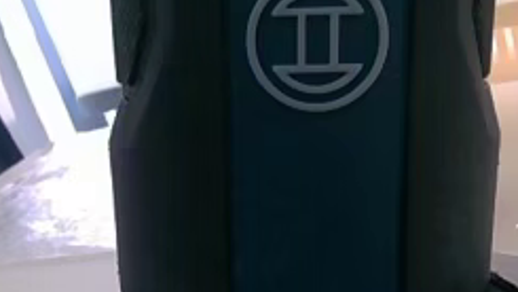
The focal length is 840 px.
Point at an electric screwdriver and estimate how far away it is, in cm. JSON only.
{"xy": [299, 77], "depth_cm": 6.5}
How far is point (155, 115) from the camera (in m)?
0.069
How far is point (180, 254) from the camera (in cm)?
7.2
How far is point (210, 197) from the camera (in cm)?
6.9
